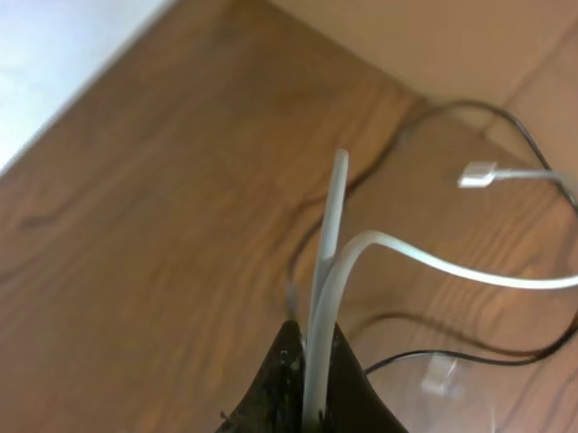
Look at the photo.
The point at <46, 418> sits 40.8 centimetres from the camera.
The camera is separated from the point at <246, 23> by 52.1 centimetres.
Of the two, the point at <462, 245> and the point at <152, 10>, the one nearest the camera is the point at <462, 245>.
